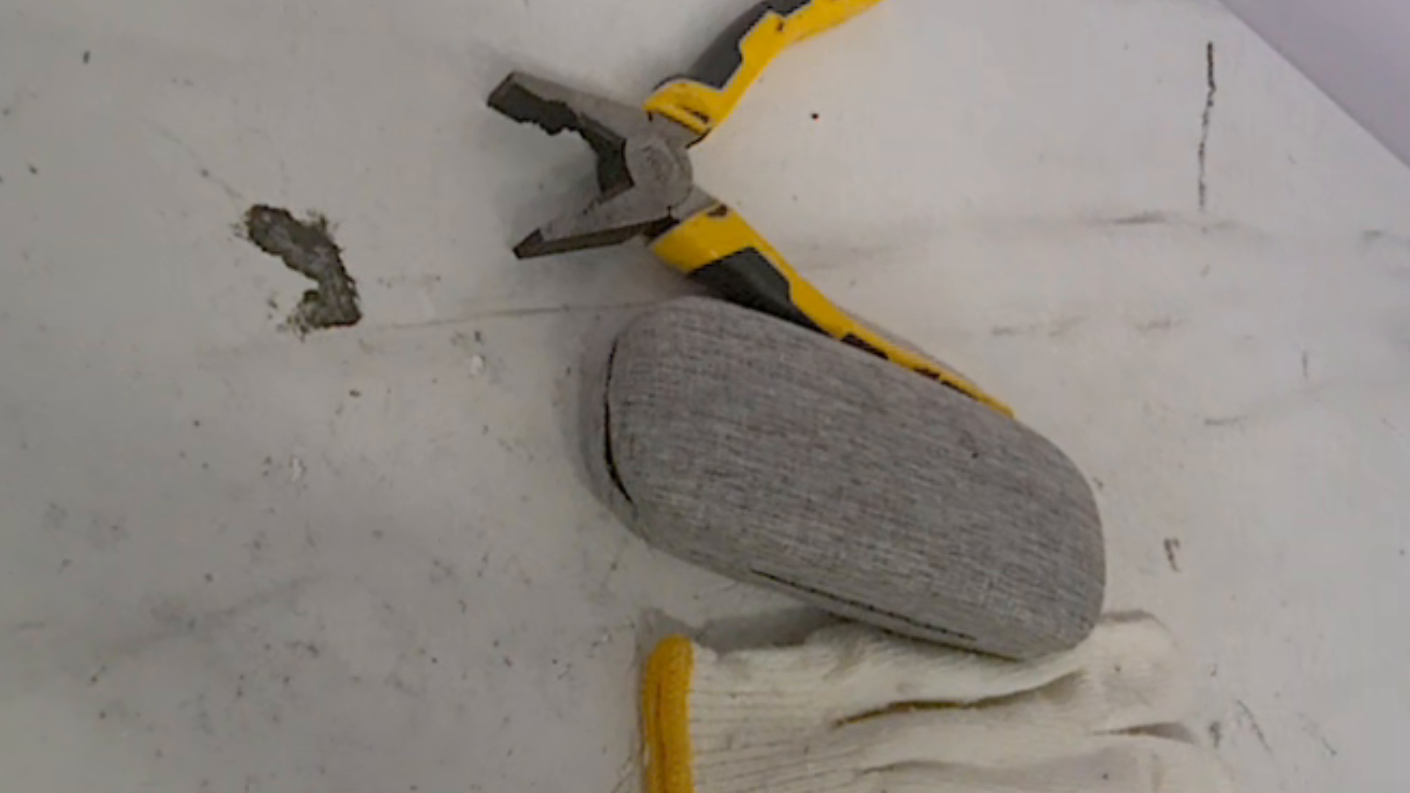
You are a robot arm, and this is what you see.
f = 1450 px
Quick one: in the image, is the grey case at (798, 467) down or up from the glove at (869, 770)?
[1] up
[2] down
[1] up

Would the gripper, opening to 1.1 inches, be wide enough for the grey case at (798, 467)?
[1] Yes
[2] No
[2] No

